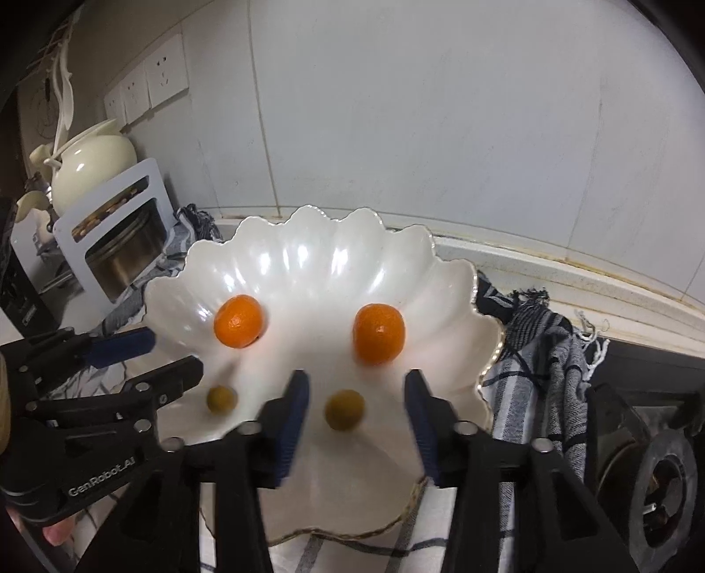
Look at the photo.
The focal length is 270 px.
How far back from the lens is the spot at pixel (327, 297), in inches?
About 10.2 in.
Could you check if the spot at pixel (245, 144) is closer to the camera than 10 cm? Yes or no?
No
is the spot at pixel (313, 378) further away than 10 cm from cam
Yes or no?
Yes
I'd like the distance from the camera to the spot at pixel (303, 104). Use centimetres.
21.0 cm, roughly.
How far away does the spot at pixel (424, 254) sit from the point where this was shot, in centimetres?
Estimated at 22.7 cm.
